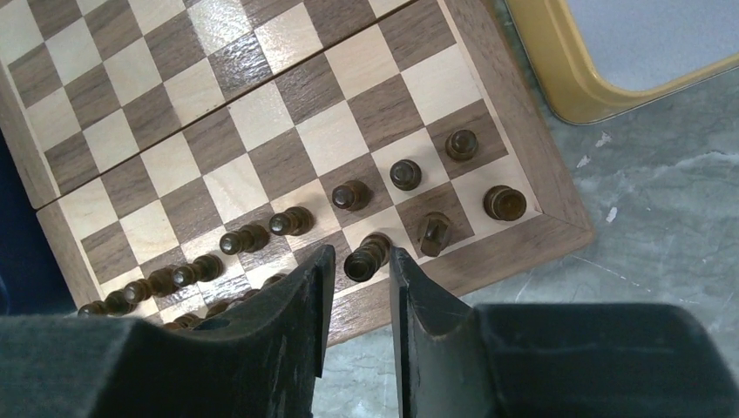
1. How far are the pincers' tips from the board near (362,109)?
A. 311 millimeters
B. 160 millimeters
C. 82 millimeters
C
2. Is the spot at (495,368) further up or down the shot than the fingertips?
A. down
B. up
A
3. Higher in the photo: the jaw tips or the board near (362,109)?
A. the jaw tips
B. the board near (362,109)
B
